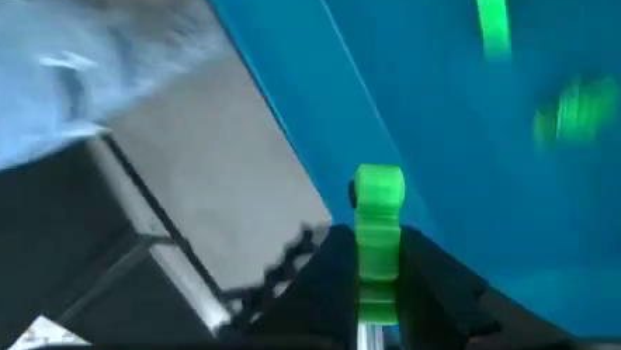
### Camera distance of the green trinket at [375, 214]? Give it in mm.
99 mm

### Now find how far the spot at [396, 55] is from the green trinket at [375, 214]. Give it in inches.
6 in

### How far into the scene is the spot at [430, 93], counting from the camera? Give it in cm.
23 cm

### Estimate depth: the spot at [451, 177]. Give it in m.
0.24 m

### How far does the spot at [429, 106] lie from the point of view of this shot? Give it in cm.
23 cm

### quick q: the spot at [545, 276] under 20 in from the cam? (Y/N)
Y

